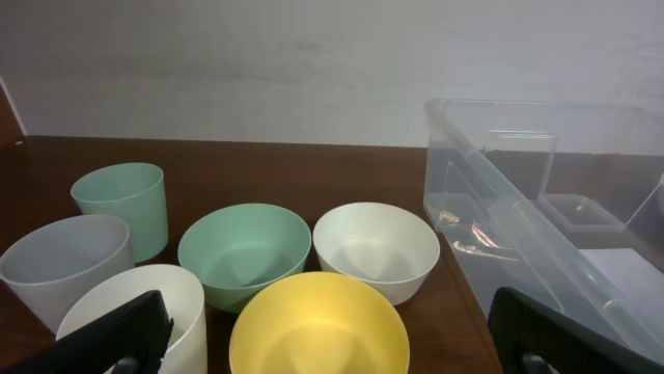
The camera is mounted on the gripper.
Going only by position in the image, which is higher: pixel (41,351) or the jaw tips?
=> The jaw tips.
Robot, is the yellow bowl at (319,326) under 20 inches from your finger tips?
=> Yes.
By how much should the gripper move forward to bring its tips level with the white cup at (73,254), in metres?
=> 0.151 metres.
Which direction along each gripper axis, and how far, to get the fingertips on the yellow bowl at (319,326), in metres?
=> 0.011 metres to the left, then 0.157 metres down, then 0.132 metres forward.
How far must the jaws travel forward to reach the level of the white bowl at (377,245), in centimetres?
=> 24.1 centimetres.
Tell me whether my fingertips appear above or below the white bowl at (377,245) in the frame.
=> Below.
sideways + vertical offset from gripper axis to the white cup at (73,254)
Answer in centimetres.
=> 21.4 centimetres to the left, then 9.7 centimetres down.
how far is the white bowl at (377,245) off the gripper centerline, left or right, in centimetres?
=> 5.0 centimetres to the right.
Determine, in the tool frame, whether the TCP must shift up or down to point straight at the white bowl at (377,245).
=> Down.
